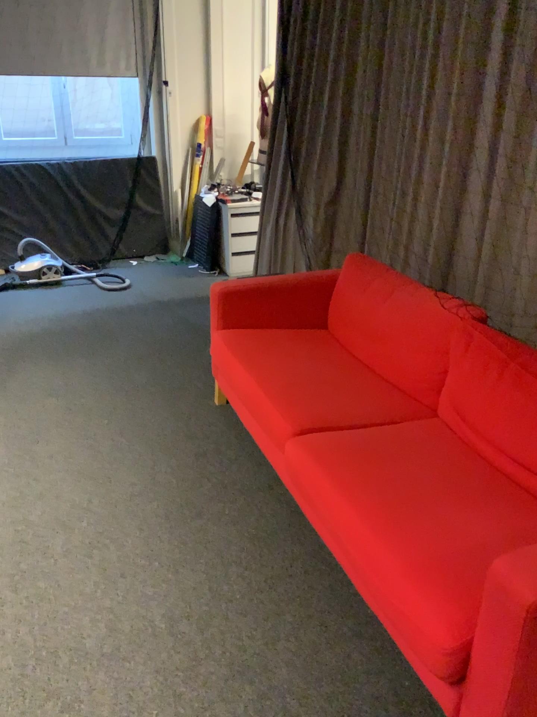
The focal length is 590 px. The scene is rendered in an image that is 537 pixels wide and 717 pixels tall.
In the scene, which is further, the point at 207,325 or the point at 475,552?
the point at 207,325

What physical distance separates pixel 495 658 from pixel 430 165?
7.36 feet

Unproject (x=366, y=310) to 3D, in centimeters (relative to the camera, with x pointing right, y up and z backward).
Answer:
(44, 18, -262)

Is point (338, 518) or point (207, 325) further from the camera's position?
point (207, 325)

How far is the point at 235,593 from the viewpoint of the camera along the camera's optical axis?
188 centimetres

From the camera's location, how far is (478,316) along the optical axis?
7.22 ft

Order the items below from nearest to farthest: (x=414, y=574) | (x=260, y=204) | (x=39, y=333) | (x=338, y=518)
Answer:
(x=414, y=574), (x=338, y=518), (x=39, y=333), (x=260, y=204)

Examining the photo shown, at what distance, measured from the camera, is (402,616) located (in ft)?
4.49

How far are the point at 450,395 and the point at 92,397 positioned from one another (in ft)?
5.92

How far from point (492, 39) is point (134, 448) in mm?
2248

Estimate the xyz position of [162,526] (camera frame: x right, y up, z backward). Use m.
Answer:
(-0.38, -0.64, -2.16)

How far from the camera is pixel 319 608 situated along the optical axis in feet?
5.99

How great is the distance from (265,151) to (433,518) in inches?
123

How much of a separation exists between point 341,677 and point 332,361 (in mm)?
1268

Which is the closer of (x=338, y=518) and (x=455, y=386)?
(x=338, y=518)

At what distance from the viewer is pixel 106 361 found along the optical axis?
345cm

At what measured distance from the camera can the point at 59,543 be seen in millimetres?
2064

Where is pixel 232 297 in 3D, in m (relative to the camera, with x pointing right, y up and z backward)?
(-0.16, 0.25, -2.74)

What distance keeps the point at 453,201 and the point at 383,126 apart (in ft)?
2.20

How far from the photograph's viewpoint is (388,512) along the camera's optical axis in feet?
5.28

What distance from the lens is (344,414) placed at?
212 centimetres

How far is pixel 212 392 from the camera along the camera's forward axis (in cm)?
309

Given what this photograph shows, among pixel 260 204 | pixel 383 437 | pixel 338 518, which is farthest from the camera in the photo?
pixel 260 204
